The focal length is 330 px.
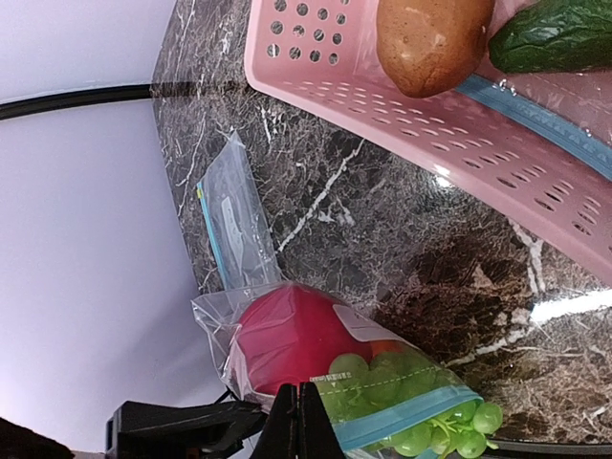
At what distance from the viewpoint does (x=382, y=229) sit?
0.765 ft

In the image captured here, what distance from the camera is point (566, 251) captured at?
70 mm

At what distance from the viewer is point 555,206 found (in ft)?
0.274

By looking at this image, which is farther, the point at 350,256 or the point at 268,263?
the point at 268,263

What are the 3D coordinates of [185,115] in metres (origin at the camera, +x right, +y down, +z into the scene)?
(-0.192, -0.198, 0.520)

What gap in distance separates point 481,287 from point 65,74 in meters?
0.854

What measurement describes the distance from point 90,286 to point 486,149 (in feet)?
2.312

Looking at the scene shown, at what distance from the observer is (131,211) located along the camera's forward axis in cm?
67.1

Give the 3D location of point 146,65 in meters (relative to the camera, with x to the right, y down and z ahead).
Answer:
(-0.366, -0.401, 0.671)

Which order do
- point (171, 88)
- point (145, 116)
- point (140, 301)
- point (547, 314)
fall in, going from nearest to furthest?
point (547, 314) < point (171, 88) < point (140, 301) < point (145, 116)

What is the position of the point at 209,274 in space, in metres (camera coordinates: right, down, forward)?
(-0.157, 0.080, 0.574)

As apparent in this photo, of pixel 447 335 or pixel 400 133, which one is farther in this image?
pixel 447 335

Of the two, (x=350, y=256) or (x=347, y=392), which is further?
(x=350, y=256)

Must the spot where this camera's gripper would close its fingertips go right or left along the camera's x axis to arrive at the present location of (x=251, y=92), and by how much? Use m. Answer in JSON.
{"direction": "left", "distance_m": 0.051}

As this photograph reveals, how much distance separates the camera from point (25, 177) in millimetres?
554

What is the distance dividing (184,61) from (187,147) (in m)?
0.154

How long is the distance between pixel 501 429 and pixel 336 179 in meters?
0.231

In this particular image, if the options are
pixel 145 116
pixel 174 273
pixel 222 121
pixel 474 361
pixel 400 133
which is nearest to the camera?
pixel 400 133

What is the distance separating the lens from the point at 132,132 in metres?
0.720

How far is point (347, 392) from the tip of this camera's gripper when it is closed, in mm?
40

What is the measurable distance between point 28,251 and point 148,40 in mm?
526

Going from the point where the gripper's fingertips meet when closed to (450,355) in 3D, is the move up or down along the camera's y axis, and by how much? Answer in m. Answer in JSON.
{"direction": "down", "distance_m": 0.035}

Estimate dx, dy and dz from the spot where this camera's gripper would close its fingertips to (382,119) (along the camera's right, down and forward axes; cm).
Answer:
(3.7, -10.0, 4.0)

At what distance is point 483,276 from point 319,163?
16.0 cm

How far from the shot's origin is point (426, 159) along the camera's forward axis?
10.3 cm

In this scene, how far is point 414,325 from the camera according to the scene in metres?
0.224

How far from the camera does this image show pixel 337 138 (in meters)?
0.250
